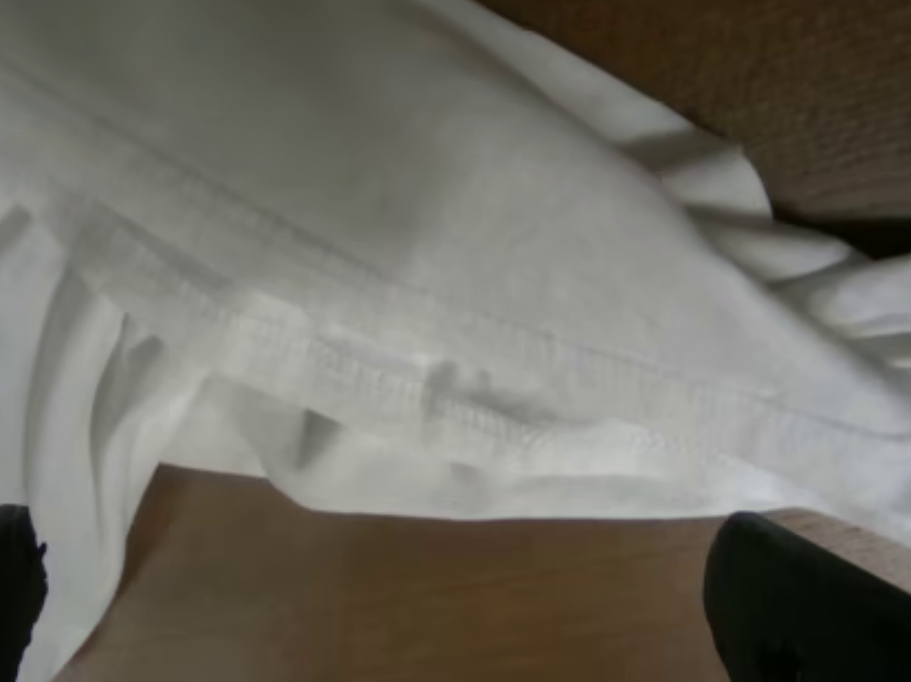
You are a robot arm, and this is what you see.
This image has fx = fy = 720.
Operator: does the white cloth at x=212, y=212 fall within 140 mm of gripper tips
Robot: yes
